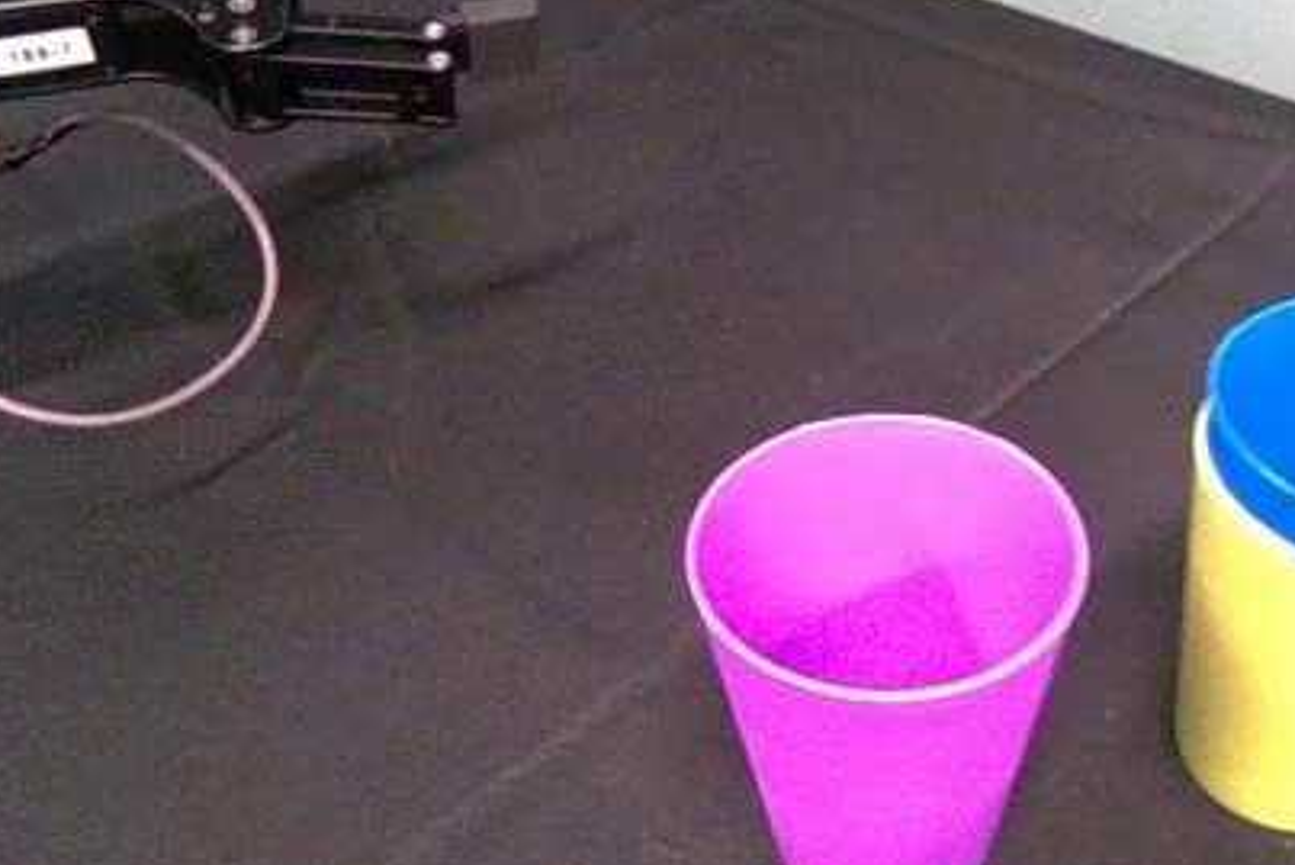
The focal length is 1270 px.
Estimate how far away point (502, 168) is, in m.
0.461
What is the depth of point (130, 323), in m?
0.396
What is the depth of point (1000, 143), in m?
0.463
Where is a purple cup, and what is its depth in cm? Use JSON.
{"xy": [885, 564], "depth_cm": 24.6}
